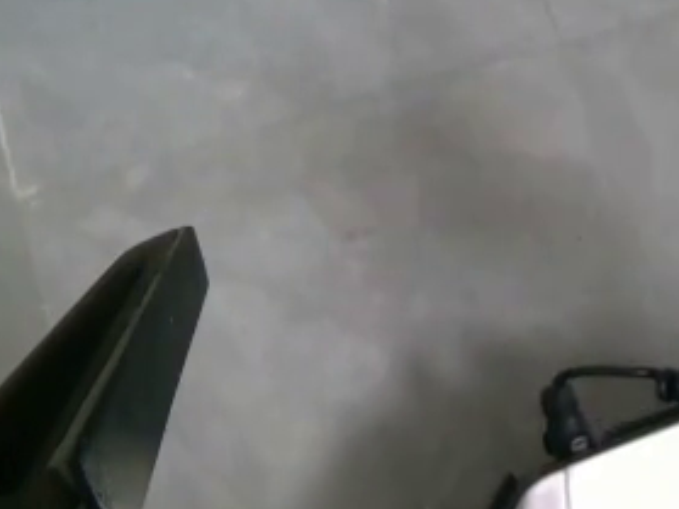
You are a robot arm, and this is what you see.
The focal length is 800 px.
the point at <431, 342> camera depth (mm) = 717
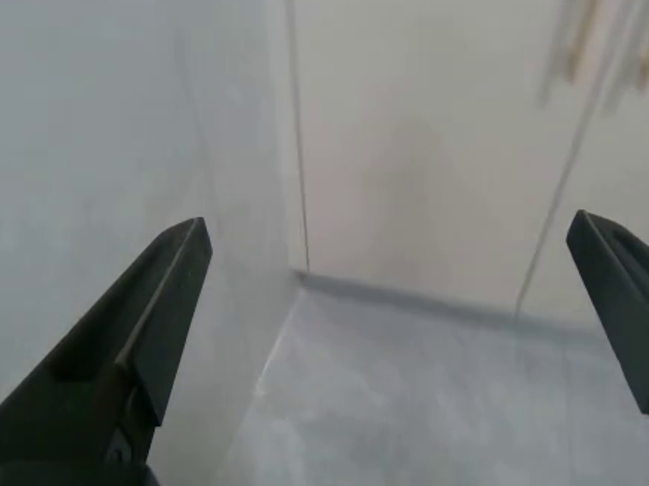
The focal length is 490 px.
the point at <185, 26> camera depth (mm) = 431
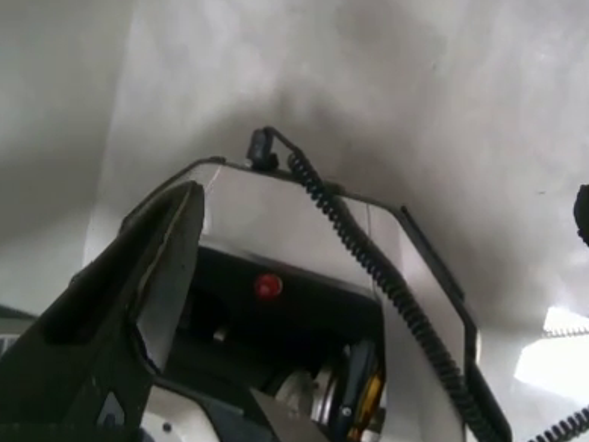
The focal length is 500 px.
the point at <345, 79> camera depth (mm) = 762
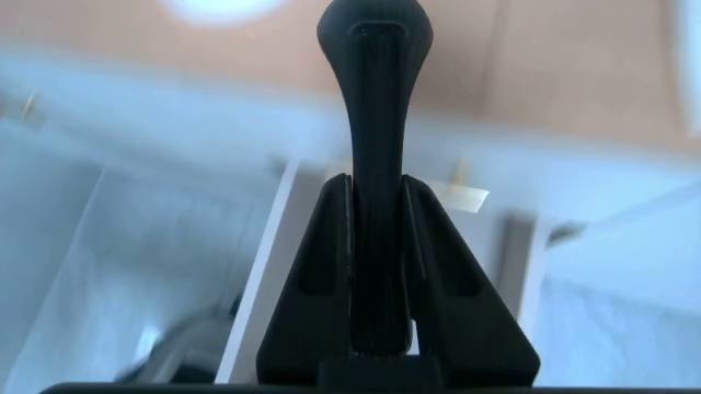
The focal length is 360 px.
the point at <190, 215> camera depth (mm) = 1023
